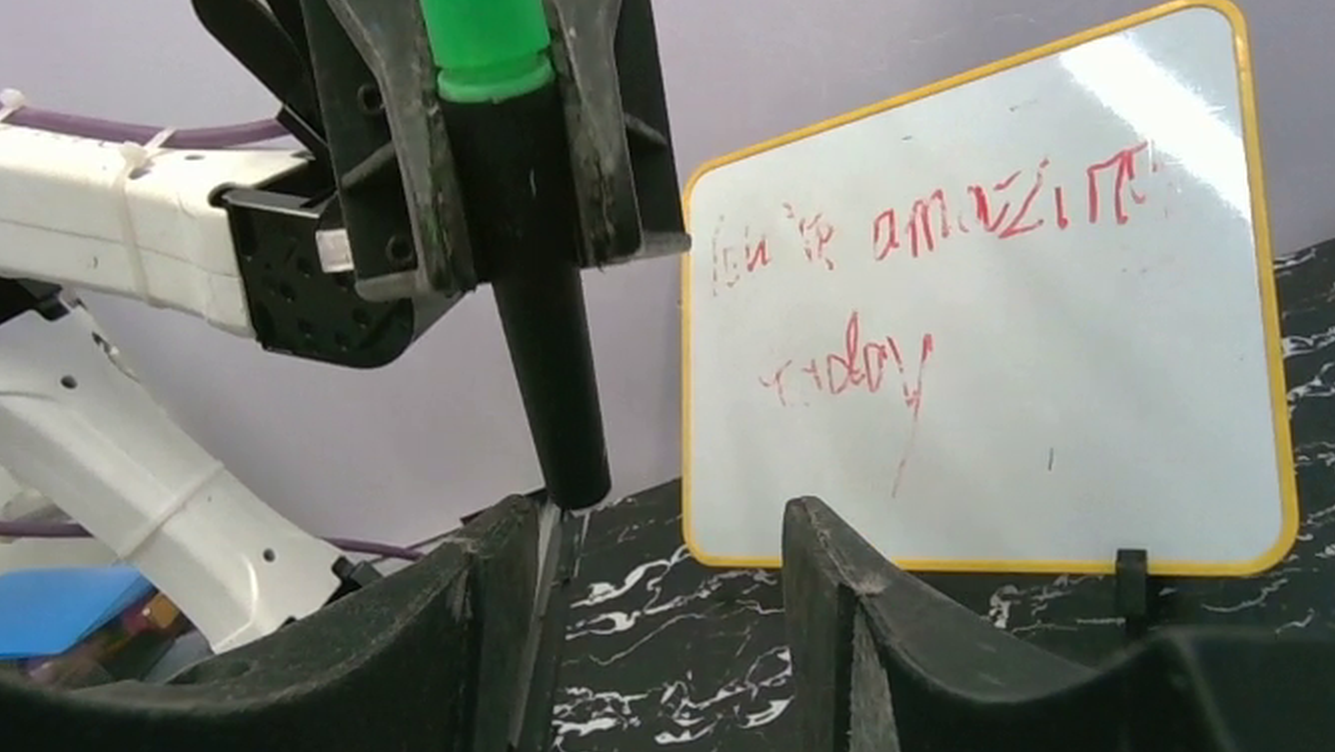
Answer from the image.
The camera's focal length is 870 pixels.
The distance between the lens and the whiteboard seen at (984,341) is 47 cm.
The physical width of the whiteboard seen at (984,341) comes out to 34 cm.
